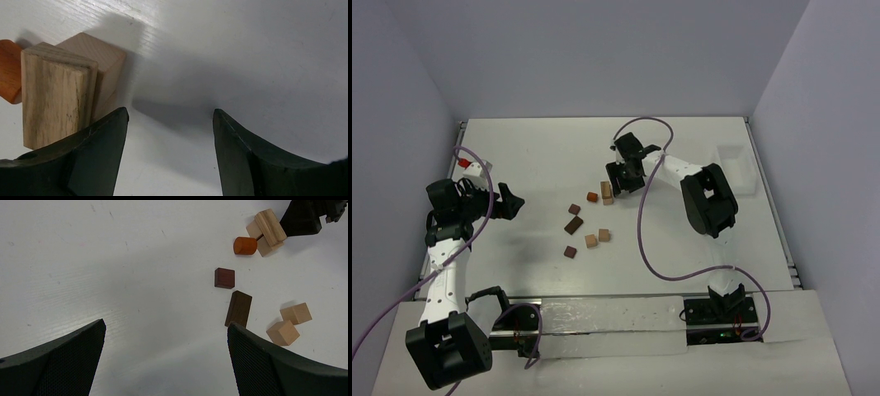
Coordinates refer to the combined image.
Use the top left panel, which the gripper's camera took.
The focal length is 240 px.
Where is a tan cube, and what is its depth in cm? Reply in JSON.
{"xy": [103, 58], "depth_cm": 12.5}
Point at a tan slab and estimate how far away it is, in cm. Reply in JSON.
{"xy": [58, 94], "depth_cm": 10.9}
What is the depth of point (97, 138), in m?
0.10
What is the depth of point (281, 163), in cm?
6.8
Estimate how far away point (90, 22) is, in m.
0.14
